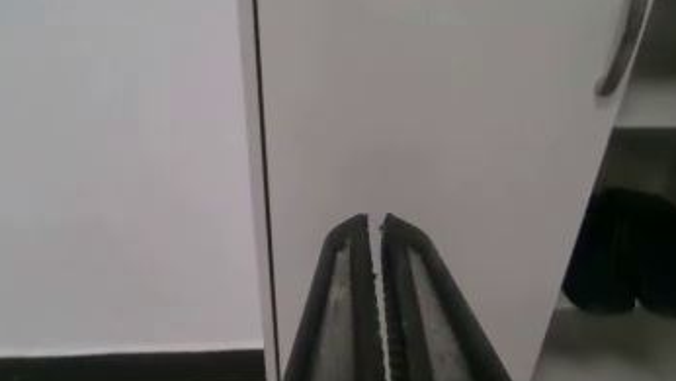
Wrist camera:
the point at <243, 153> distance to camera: 68.2 cm
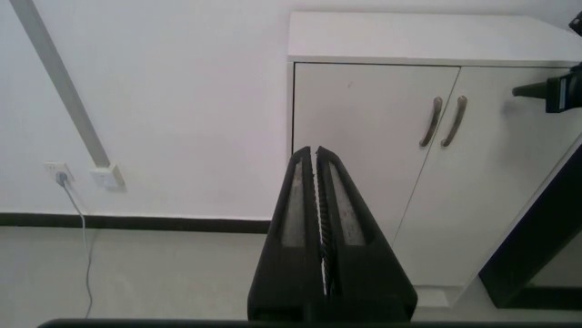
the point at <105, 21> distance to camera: 60.3 cm
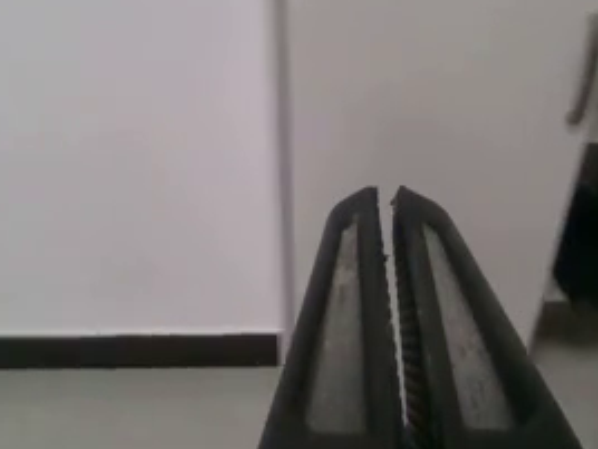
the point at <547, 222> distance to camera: 59.7 cm
